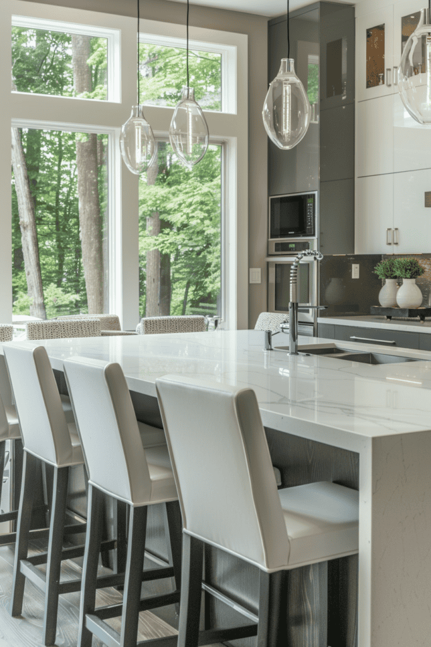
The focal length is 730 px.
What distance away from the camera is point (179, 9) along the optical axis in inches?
217

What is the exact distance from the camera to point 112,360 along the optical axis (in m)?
2.63

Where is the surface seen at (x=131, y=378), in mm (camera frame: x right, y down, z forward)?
(-252, 166, 2189)

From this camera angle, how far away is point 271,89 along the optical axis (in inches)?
111

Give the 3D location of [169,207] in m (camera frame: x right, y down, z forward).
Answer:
(-0.36, -0.91, 5.70)

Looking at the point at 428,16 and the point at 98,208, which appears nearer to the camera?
the point at 428,16

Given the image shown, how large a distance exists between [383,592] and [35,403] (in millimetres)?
1346

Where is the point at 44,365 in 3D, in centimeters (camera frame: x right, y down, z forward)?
(-54, 13, 229)

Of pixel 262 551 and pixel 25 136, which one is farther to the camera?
pixel 25 136

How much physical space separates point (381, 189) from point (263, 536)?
166 inches

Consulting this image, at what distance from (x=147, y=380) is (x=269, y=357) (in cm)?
77

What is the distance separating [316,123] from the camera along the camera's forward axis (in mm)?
5426

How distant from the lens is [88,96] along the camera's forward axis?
5.32 metres

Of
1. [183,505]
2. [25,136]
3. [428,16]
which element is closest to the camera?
[183,505]

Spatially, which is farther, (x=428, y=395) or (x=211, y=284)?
(x=211, y=284)

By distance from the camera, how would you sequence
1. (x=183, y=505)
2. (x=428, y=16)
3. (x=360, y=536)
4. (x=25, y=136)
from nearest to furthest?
(x=360, y=536)
(x=183, y=505)
(x=428, y=16)
(x=25, y=136)

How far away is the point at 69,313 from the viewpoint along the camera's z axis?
5367 mm

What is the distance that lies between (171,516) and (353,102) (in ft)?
13.6

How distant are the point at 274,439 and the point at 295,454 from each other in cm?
10

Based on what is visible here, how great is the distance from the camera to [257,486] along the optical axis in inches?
58.0

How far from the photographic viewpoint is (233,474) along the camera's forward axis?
4.98 ft

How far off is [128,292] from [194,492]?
12.7ft

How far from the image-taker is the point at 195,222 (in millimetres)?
5840
